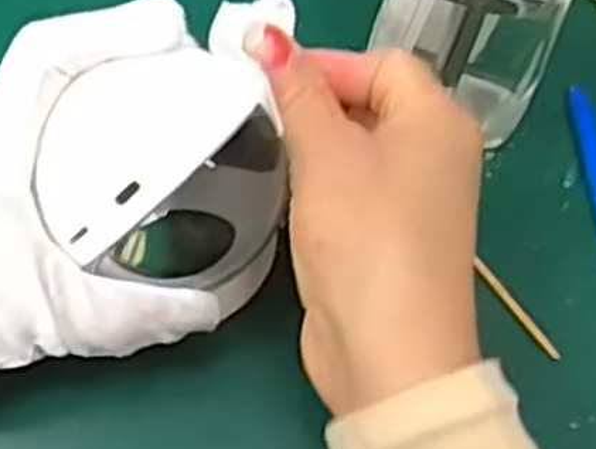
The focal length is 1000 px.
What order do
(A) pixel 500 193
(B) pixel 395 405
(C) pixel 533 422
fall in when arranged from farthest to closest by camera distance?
(A) pixel 500 193 → (C) pixel 533 422 → (B) pixel 395 405

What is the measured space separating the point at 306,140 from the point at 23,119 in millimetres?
80

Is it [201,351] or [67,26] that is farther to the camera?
[201,351]

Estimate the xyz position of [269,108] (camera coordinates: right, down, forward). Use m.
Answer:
(-0.008, -0.034, 0.295)

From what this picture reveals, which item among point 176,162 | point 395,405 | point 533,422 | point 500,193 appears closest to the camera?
point 395,405

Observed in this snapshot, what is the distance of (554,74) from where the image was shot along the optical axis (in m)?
0.387

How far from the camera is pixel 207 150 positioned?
0.276 meters

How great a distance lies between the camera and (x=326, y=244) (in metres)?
0.259

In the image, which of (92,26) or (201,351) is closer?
(92,26)

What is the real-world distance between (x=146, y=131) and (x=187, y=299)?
0.166 ft

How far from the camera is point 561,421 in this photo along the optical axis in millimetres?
326

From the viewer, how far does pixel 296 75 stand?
0.963ft

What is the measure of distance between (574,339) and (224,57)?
5.94 inches

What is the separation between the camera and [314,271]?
0.857ft

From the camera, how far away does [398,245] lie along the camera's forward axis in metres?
0.252

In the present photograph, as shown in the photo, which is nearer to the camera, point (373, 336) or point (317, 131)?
point (373, 336)

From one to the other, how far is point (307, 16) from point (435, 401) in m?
0.202

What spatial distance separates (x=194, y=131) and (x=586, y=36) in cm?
19.2

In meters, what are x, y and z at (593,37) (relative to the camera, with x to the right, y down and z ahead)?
(0.115, -0.073, 0.400)

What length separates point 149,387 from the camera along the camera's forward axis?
32.4 cm

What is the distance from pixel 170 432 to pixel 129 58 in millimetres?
119

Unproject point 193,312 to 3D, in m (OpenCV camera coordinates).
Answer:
(-0.031, 0.026, 0.291)

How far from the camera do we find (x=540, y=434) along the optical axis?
1.071ft
